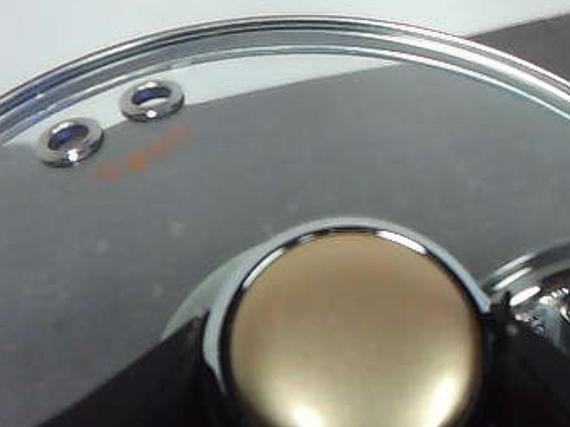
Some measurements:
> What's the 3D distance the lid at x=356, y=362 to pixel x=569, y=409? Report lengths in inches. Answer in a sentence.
I get 1.1 inches.
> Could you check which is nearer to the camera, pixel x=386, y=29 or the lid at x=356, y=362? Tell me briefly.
The lid at x=356, y=362, by the look of it.
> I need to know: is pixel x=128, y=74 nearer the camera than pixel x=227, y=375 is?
No.
